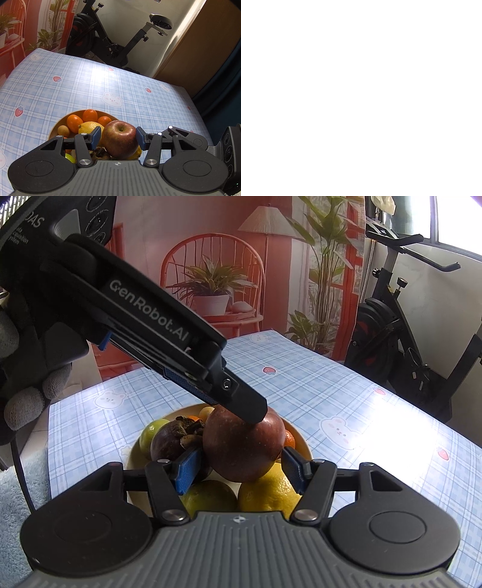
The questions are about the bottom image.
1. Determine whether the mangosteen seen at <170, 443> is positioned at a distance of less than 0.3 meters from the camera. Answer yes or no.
Yes.
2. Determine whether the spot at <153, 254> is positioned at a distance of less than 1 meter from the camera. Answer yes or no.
Yes.
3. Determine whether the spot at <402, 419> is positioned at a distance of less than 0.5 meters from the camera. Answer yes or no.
Yes.
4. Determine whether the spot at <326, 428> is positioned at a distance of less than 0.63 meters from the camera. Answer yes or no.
Yes.
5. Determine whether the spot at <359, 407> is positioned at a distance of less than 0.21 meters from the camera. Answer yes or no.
No.
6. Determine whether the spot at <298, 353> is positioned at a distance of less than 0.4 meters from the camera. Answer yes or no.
No.
